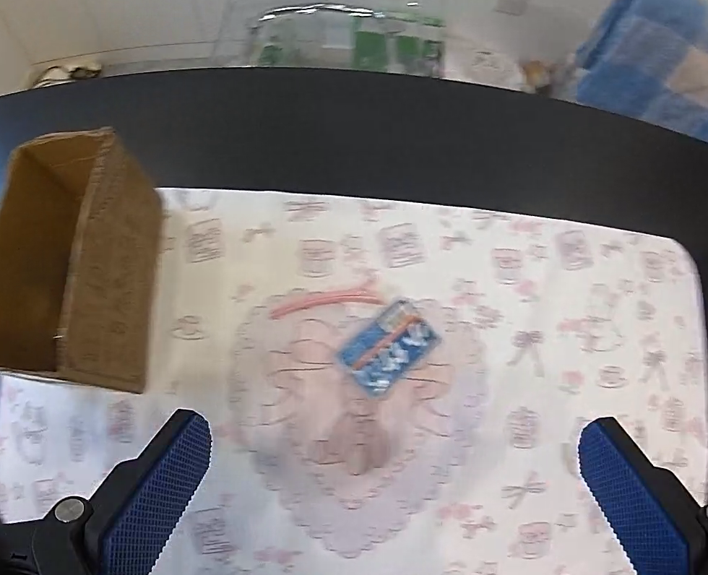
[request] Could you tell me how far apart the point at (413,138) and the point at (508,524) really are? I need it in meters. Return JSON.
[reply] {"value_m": 0.396}
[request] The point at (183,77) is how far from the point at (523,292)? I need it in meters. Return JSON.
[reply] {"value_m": 0.465}
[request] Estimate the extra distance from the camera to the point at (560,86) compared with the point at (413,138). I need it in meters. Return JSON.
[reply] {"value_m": 0.733}
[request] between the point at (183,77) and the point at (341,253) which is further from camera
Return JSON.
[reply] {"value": "point at (183,77)"}
